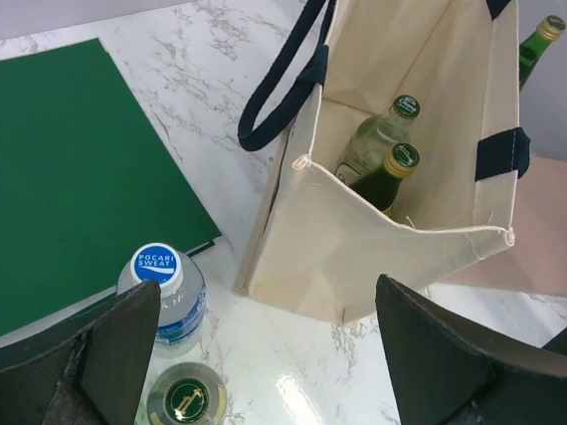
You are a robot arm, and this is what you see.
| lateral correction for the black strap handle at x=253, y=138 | Left. |
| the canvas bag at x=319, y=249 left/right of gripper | Right. |
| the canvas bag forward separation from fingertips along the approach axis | 4.0 inches. |
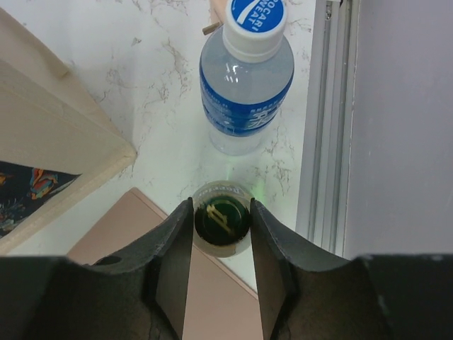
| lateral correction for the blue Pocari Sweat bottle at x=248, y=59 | Right. |
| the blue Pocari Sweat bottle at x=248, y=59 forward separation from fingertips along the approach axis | 2.2 inches. |
